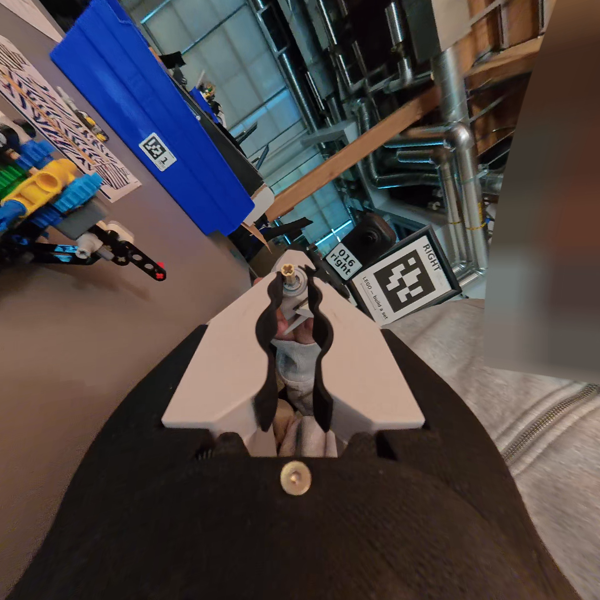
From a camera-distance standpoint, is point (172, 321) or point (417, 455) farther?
point (172, 321)

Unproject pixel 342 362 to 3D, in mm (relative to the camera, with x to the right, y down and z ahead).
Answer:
(13, 20, 81)

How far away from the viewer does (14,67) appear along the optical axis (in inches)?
8.82

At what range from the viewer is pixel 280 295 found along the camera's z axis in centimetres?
13.0

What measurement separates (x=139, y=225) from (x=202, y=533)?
0.924 ft

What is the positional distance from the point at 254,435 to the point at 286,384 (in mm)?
158

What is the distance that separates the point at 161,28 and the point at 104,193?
740.7 cm

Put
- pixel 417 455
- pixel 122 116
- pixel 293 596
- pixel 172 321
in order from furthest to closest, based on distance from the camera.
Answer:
pixel 122 116, pixel 172 321, pixel 417 455, pixel 293 596

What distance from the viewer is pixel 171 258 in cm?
27.9

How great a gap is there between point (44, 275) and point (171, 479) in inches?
5.70

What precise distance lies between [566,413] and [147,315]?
1.087 feet

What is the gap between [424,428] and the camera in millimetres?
63

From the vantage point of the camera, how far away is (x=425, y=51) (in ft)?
7.004

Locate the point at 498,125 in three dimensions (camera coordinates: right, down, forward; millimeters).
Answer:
(2095, -1840, 2740)

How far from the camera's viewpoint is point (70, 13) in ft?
5.431

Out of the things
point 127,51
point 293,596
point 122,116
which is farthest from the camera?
point 122,116

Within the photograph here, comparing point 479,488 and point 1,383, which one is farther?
point 1,383

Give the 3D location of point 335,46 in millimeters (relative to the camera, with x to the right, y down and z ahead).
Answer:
(487, -3450, 3547)

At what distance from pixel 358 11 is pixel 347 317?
4.857 meters

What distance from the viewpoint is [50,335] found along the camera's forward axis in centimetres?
11.8

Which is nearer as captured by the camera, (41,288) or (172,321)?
(41,288)

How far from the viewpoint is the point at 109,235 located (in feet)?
0.444

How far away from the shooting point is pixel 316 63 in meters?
4.313
